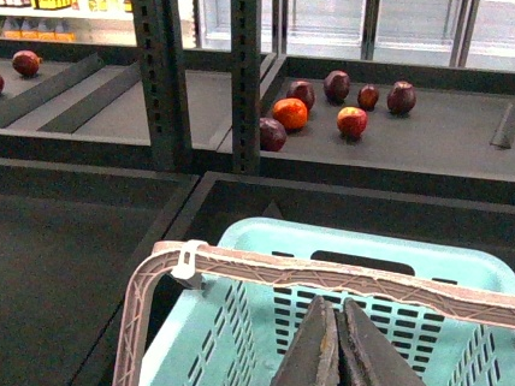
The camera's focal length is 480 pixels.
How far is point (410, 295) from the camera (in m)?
0.262
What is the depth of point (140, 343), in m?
0.300
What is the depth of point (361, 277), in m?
0.267
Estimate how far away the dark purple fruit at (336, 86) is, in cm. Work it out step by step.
True span ~ 10.0 cm
Opposite edges: (336, 70), (336, 104)
Span in pixels = 104 - 70 = 34 px
Distance = focal length * true span / span in pixels = 480 * 10.0 / 34 = 141.2 cm
